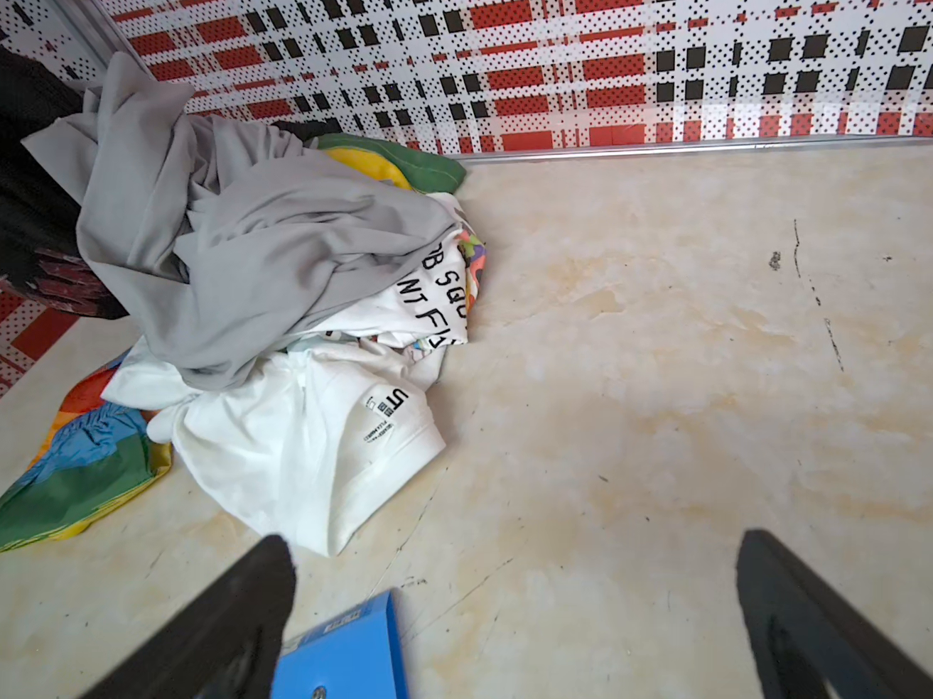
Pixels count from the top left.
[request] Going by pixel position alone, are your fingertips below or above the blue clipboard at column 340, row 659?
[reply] Above
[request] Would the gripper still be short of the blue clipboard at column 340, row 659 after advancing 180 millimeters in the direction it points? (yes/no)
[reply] No
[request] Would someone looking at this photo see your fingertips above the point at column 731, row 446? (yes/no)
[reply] No
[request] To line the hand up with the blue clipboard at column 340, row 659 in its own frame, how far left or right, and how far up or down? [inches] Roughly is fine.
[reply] Left by 4 inches and down by 8 inches
